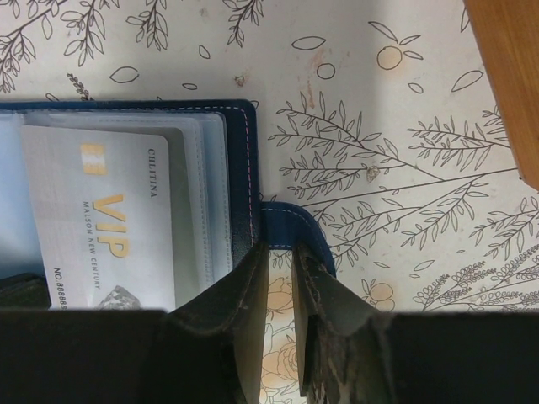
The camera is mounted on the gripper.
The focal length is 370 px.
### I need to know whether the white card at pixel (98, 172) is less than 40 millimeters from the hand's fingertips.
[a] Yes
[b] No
b

